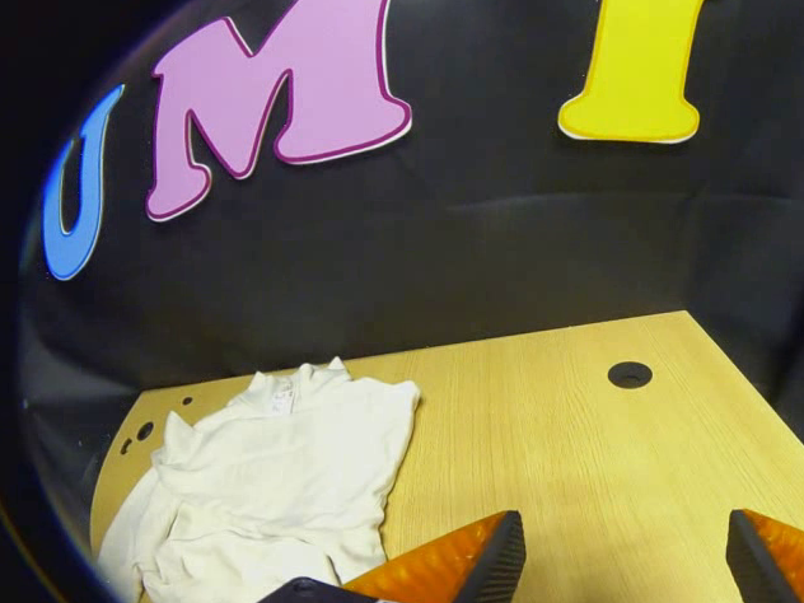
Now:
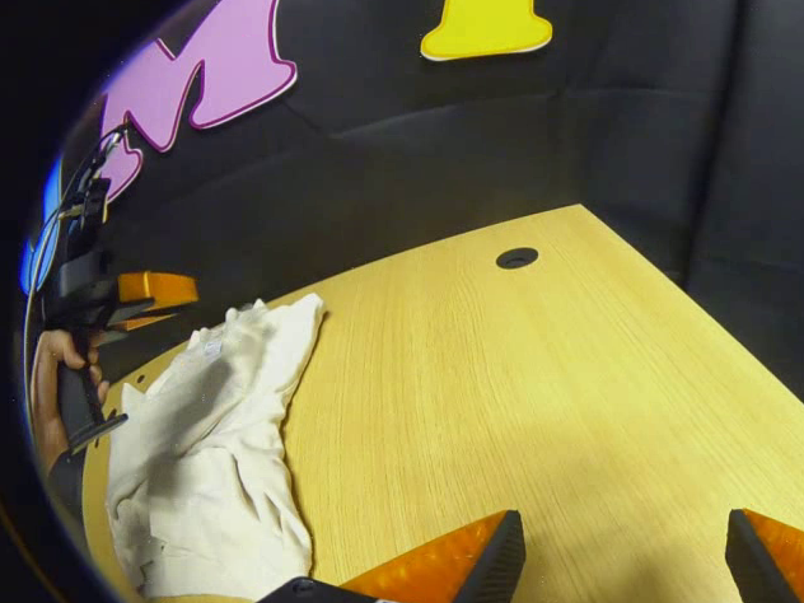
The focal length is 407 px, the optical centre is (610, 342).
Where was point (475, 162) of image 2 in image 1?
[596, 258]
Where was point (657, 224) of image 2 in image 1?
[760, 337]
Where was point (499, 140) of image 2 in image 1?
[624, 239]
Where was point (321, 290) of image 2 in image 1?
[413, 370]
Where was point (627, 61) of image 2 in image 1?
[763, 167]
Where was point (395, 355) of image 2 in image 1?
[508, 476]
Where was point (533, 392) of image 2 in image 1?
[664, 544]
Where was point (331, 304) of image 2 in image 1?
[426, 391]
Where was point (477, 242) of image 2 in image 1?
[584, 343]
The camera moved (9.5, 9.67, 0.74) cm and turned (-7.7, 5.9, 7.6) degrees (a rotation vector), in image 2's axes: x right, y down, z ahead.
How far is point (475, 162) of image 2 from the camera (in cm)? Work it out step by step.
Match in image 1: (596, 258)
Lens distortion: too large to triangulate
Depth by eye ≈ 49.4 cm
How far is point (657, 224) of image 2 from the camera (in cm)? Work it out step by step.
Match in image 1: (760, 337)
Lens distortion: too large to triangulate
Depth by eye ≈ 64.6 cm
